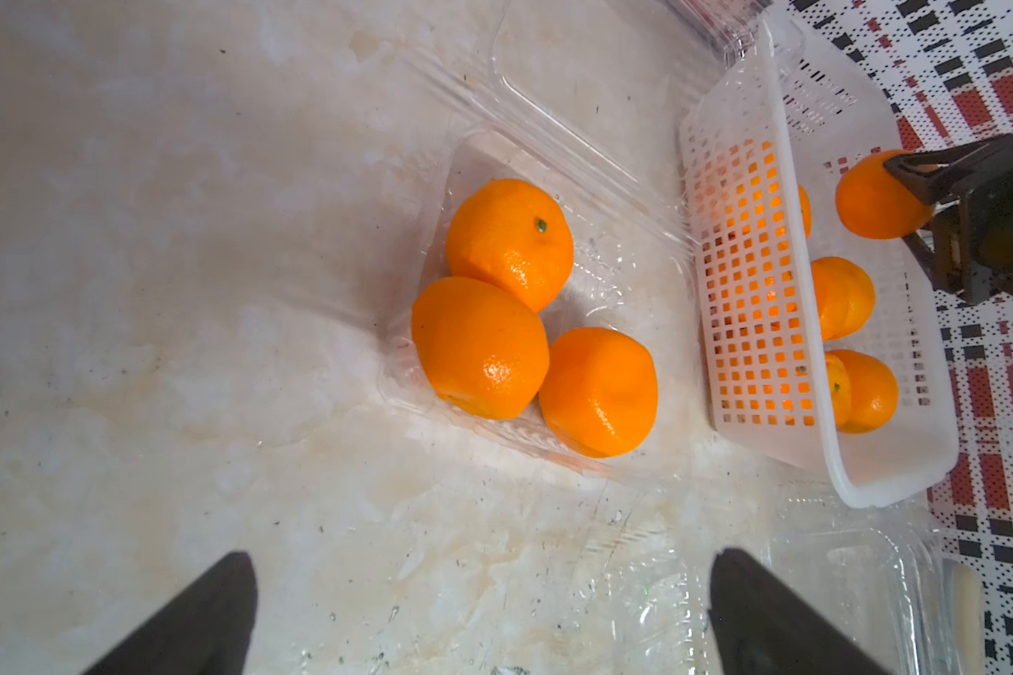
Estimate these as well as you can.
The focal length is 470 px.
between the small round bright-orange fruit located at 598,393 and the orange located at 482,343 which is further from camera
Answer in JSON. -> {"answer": "small round bright-orange fruit"}
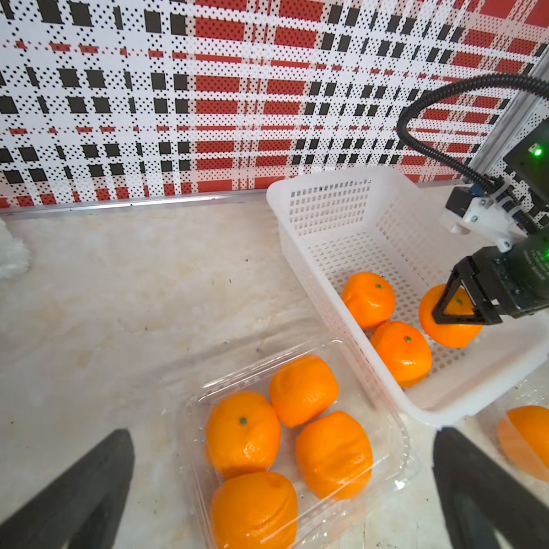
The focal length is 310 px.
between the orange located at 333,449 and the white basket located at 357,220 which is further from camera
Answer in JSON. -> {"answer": "white basket"}
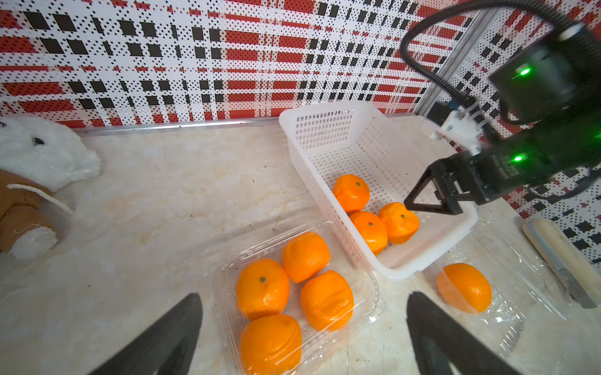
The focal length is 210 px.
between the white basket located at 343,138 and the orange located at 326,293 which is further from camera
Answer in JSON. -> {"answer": "white basket"}
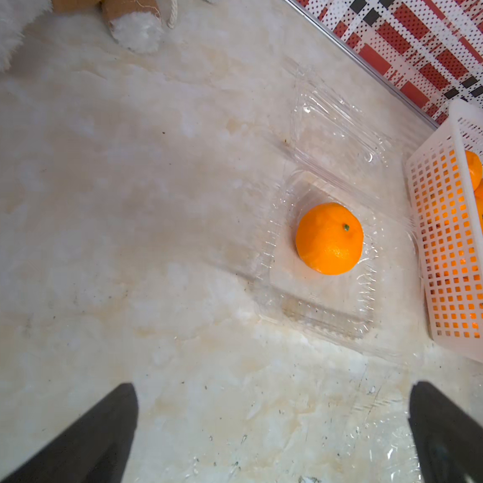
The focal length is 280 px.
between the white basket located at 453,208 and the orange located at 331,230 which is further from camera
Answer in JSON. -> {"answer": "white basket"}
